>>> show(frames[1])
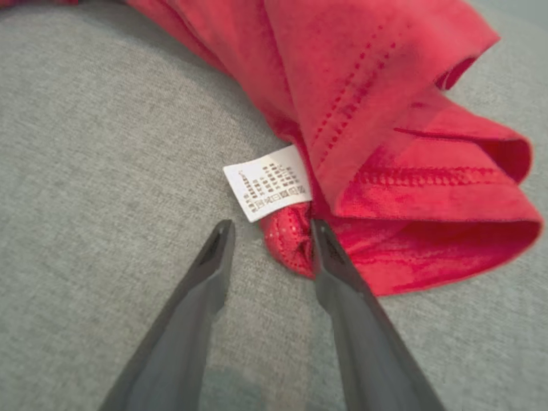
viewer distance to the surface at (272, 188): 10.0 centimetres.
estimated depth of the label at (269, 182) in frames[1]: 10.1 centimetres.
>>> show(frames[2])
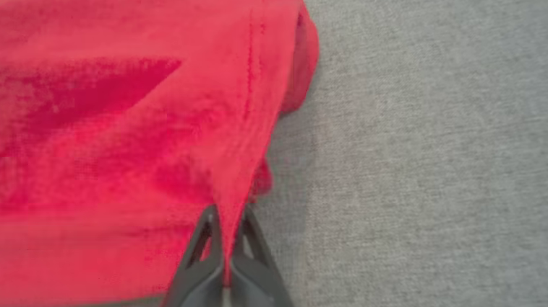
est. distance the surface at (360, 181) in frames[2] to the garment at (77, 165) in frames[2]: 11.3 centimetres.
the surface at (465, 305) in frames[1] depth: 10.3 centimetres.
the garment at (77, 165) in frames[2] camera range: 13.5 centimetres.
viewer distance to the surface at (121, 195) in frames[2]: 13.5 centimetres.
